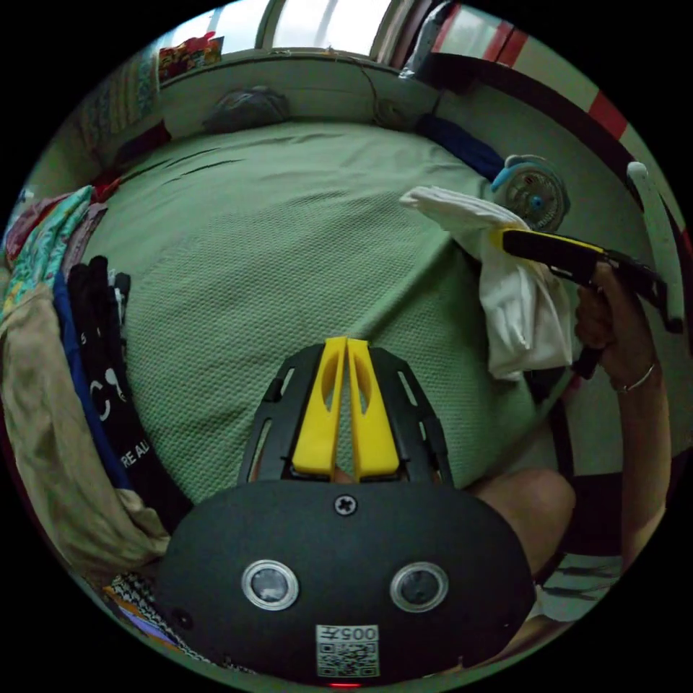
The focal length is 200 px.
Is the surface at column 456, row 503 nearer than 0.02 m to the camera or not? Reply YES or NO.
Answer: NO
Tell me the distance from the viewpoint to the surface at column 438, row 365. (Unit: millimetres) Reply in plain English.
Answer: The camera is separated from the surface at column 438, row 365 by 268 mm.
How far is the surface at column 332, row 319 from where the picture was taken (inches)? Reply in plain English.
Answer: From the lens, the surface at column 332, row 319 is about 10.1 in away.
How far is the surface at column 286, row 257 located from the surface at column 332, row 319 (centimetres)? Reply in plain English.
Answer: The surface at column 286, row 257 and the surface at column 332, row 319 are 12.1 cm apart.
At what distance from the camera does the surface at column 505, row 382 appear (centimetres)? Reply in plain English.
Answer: The depth of the surface at column 505, row 382 is 28.6 cm.
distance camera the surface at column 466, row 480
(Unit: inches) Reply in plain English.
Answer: Looking through the camera, the surface at column 466, row 480 is about 9.2 in away.
